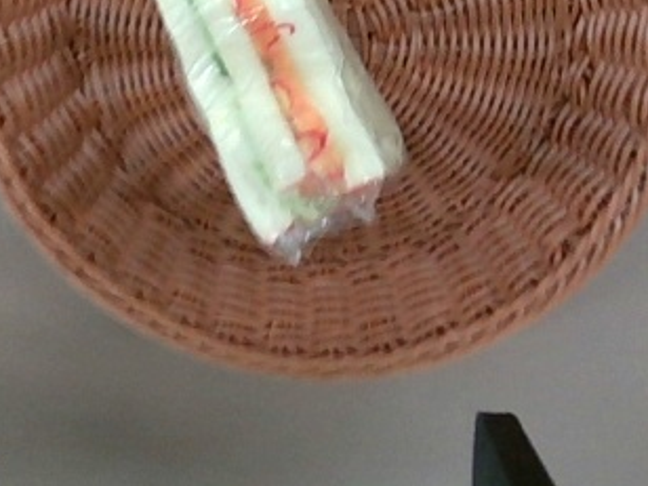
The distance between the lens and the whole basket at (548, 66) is 35.2cm.
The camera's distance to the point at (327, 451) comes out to 46.1cm.
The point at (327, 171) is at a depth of 25.6cm.
